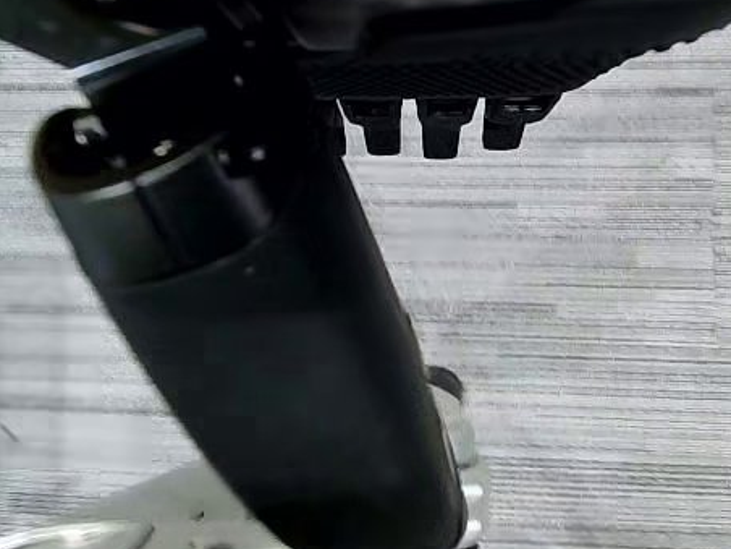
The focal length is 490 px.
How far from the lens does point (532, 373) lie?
591mm

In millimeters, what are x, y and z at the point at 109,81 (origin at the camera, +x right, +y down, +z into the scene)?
(-24, -18, 48)

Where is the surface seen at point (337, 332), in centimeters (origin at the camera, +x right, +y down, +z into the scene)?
(-0.3, 0.7, 6.2)

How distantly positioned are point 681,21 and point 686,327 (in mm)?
631

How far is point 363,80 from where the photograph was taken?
6.0 cm

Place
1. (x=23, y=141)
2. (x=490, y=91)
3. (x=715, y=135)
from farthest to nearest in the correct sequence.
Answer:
(x=23, y=141), (x=715, y=135), (x=490, y=91)

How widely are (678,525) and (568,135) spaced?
490 millimetres

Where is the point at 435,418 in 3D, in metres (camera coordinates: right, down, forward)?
(0.014, 0.027, 0.094)

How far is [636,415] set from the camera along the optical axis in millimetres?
574

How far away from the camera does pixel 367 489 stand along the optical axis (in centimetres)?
8.0

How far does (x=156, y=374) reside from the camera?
6.4cm

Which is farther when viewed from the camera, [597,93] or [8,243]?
[8,243]

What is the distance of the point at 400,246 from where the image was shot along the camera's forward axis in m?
0.610

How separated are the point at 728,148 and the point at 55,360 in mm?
881

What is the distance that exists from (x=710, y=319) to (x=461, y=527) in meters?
0.579

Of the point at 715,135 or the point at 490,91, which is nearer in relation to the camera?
the point at 490,91

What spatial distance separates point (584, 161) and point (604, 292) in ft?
0.535

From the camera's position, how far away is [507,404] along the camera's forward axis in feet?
1.958

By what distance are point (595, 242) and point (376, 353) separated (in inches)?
23.00

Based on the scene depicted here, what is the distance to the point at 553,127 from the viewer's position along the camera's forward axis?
57.7 centimetres

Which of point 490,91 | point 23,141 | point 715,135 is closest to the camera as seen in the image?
point 490,91

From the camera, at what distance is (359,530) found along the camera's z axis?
0.114m

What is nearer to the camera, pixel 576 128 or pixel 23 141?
pixel 576 128
